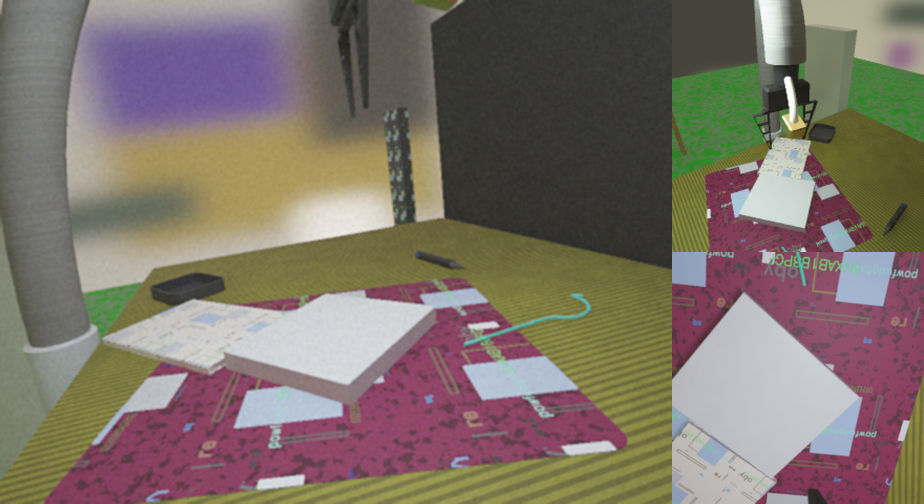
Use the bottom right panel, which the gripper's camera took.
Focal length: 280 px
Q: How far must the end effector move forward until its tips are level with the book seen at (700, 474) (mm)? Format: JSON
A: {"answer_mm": 251}
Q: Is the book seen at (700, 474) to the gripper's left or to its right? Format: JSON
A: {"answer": "left"}
